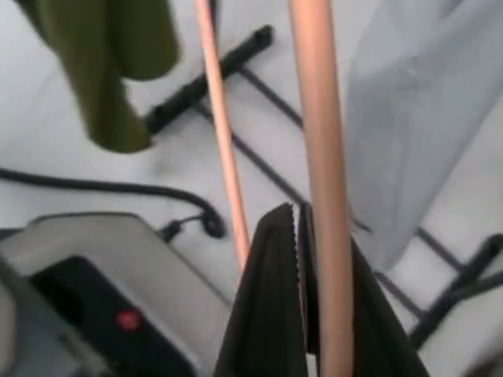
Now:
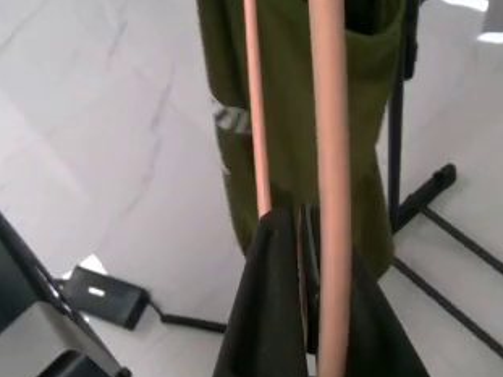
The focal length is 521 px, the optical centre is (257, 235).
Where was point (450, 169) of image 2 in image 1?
[268, 30]
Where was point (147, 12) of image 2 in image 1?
out of view
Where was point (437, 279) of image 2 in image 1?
[249, 136]
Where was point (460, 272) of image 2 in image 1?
[270, 130]
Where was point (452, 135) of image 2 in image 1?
out of view
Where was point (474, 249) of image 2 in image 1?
[284, 110]
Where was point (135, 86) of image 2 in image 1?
out of view
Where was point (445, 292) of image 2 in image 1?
[255, 148]
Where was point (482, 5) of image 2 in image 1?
out of view
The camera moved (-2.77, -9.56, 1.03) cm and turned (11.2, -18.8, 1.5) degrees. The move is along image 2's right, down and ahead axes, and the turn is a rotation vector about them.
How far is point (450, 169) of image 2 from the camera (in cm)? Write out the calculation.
In image 1: (268, 30)
Lens distortion: small
Without the rotation = (268, 30) rotated by (-11.2, 18.8, -1.5) degrees = (437, 130)
Parallax in y = 130 - 169 = -39 px
Pixels from centre = 130 - 235 = -105 px
Depth = (focal length * move down - pixels from centre * move ahead) / parallax = (521 * (-9.56) - (-105) * 1.03) / (-39) = (-4980.76 - (-108.15)) / (-39) = -4872.61 / (-39) = 124.9 cm
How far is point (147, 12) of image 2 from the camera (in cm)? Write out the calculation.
In image 1: out of view, so can't triangulate
Depth by eye ~ 175.4 cm
